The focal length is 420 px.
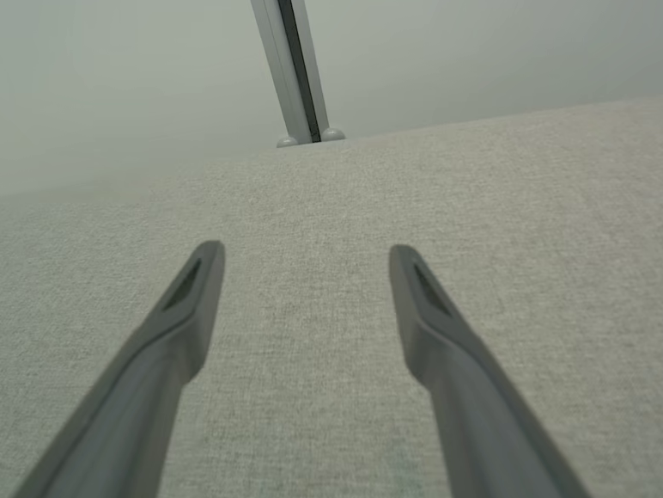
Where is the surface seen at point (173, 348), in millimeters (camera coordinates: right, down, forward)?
(-29, 18, 77)

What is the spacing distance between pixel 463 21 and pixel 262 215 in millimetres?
474

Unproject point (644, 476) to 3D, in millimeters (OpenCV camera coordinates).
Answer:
(102, 74, 139)

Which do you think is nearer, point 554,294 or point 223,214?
point 554,294

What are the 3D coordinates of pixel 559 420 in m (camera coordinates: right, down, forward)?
(0.083, 0.062, 0.157)

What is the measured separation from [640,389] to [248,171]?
0.991ft

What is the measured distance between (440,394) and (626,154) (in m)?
0.278

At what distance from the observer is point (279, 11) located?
1.921 ft

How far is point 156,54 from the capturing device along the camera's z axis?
62.8 centimetres

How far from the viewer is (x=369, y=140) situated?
0.383 m

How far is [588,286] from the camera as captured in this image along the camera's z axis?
7.80 inches

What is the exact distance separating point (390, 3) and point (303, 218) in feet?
1.463

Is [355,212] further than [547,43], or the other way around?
[547,43]

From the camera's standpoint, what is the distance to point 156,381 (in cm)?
7.1

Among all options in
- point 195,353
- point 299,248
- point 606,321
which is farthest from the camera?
point 299,248

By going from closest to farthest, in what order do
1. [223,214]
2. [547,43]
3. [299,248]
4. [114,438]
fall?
1. [114,438]
2. [299,248]
3. [223,214]
4. [547,43]

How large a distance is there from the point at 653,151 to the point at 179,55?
615 mm

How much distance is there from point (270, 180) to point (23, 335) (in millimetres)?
199

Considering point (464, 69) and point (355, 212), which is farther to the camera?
point (464, 69)

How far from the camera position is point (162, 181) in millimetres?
385

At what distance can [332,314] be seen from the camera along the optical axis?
0.212 m

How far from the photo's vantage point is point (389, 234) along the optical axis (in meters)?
0.252

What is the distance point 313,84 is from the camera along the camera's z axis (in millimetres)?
651
